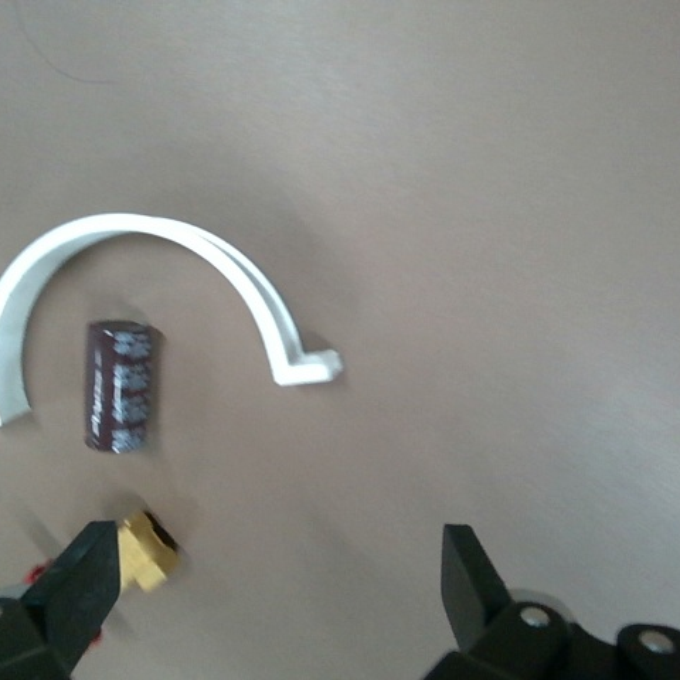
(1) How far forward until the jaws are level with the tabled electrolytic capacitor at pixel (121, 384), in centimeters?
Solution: It's 9.8 centimeters.
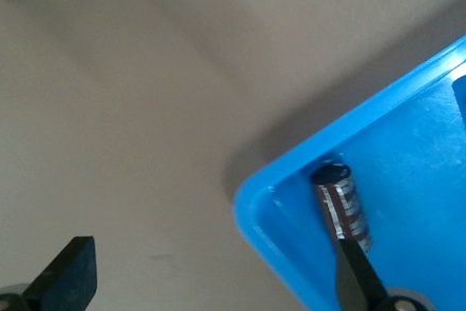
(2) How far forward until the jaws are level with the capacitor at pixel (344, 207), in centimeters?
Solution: It's 10.7 centimeters.
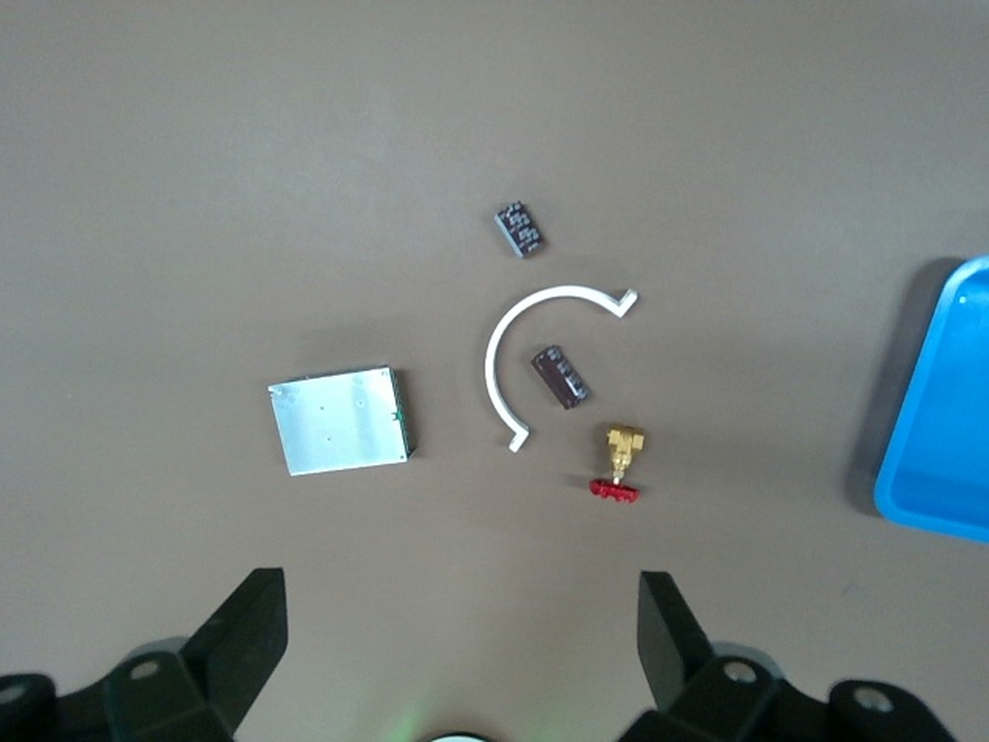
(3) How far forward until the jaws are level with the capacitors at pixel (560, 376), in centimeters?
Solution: It's 43.0 centimeters.
